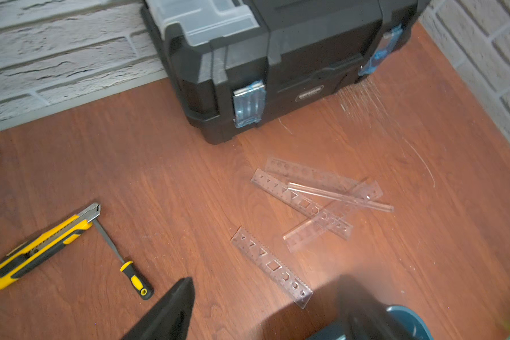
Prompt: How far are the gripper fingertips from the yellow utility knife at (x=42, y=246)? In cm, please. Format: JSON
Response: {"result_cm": 39.2}

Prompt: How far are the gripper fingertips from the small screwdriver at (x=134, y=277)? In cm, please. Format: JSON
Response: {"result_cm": 29.7}

